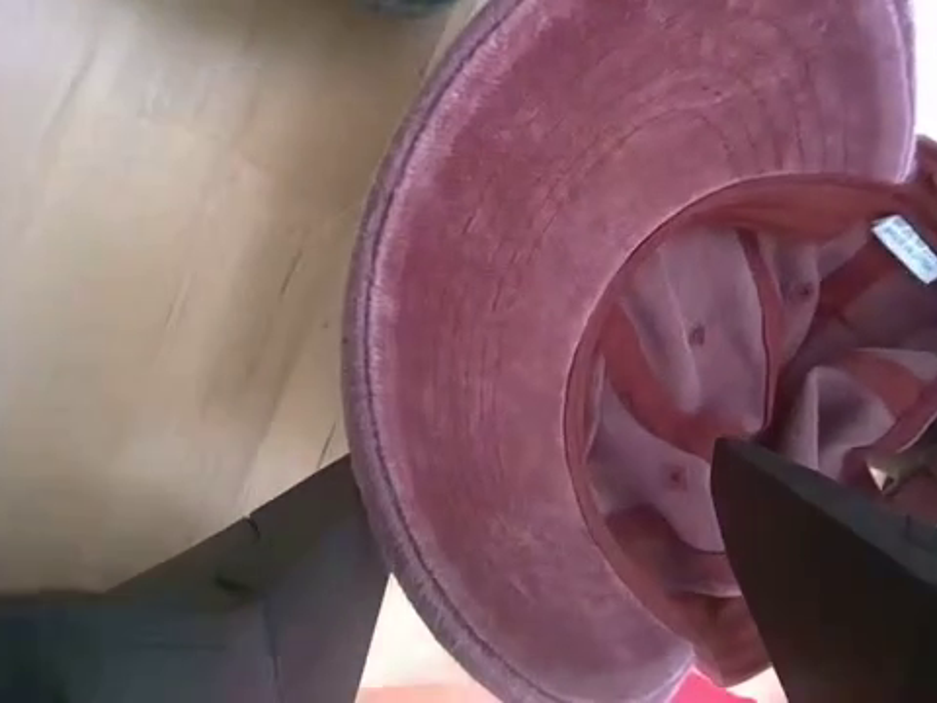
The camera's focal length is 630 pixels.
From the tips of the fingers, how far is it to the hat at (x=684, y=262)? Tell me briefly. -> 0.099 m away.
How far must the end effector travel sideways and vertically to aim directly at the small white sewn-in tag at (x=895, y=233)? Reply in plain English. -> 0.133 m to the right and 0.017 m up in the tool frame.
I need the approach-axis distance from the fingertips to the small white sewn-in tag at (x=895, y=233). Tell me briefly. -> About 0.136 m.
